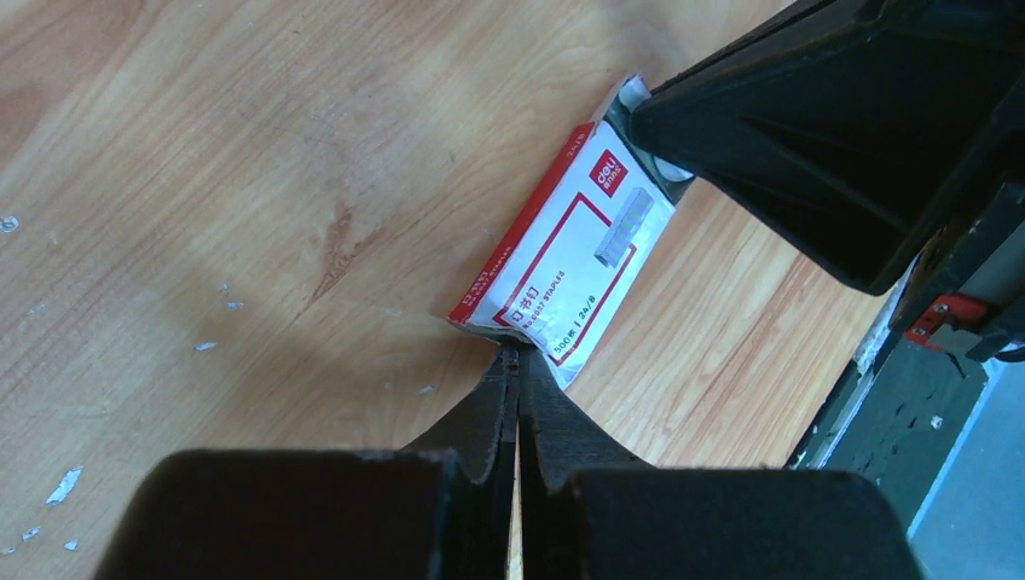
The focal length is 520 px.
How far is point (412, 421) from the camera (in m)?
0.142
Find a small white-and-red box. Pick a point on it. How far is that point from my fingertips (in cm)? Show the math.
Where the fingertips would meet: at (517, 356), depth: about 14.9 cm
Small white-and-red box: at (580, 260), depth: about 14.9 cm
Forward = object depth - fingertip depth = 14.9 - 14.9 = 0.0 cm
Right of the fingertips: about 1.8 cm
Down from the fingertips: about -2.7 cm
Distance = sqrt(forward^2 + right^2 + down^2) = sqrt(0.0^2 + 1.8^2 + (-2.7)^2) = 3.2 cm
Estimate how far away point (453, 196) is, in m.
0.138
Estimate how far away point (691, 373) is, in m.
0.192
